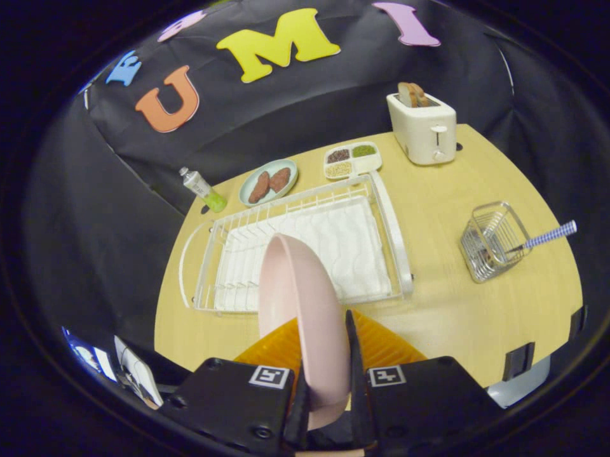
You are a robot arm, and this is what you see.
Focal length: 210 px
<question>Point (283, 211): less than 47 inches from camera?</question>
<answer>yep</answer>
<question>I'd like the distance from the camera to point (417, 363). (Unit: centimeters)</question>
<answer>6</answer>
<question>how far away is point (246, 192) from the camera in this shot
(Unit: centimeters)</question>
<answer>67</answer>
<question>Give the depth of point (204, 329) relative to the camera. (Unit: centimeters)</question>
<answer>40</answer>
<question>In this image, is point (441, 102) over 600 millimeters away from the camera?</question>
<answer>nope</answer>
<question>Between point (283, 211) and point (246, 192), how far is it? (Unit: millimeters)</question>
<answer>221</answer>
